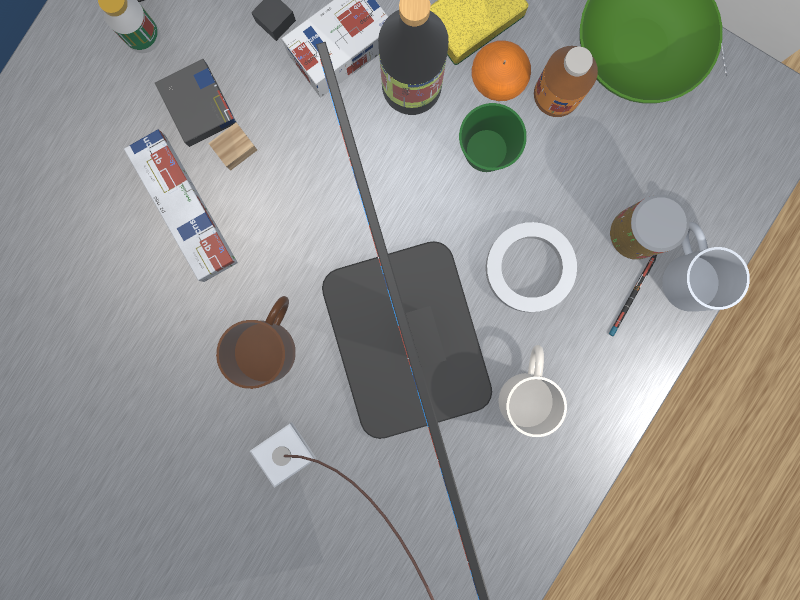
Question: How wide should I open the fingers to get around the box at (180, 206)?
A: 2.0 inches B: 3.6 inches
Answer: A

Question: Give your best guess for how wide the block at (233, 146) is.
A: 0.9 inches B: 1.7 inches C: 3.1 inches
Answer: B

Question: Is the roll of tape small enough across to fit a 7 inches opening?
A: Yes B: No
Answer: A

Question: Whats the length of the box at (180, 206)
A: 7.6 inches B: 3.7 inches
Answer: A

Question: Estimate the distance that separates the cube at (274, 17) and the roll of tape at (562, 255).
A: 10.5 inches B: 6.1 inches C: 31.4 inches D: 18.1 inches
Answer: D

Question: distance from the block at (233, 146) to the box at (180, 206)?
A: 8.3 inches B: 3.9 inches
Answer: B

